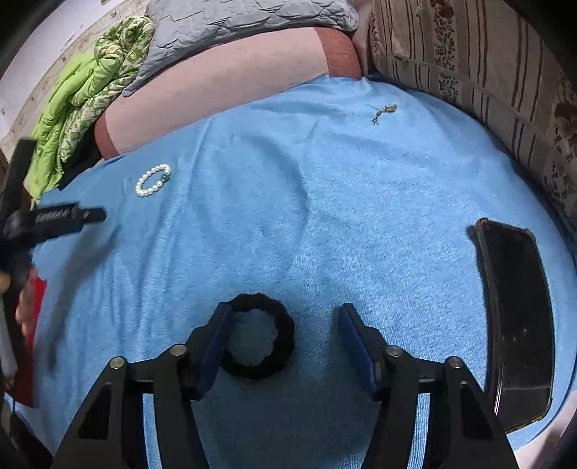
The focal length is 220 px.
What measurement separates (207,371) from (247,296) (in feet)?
0.25

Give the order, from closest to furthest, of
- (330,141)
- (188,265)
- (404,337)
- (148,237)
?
1. (404,337)
2. (188,265)
3. (148,237)
4. (330,141)

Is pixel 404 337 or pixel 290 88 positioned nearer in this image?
pixel 404 337

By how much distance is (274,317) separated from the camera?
0.13 metres

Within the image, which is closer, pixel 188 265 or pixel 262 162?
pixel 188 265

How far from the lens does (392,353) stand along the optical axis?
7.2 centimetres

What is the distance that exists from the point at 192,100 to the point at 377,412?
632mm

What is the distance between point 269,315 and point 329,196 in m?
0.11

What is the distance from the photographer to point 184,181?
0.26m

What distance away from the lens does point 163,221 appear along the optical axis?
0.718ft

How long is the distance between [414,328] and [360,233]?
78mm

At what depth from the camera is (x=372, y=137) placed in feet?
0.76

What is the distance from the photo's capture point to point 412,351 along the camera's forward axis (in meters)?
0.10

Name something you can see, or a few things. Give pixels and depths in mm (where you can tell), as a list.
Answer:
- blue terry cloth [324,216]: 173 mm
- striped floral fabric [486,72]
- black ring-shaped bracelet [258,335]
- dark phone [515,324]
- grey quilted pillow [234,18]
- small charm [385,110]: 274 mm

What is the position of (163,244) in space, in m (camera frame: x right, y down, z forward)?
(-0.120, -0.004, 0.197)

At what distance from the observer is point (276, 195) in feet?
0.66

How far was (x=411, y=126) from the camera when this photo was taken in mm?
239

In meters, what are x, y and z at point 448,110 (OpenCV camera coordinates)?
(0.272, -0.230, 0.237)
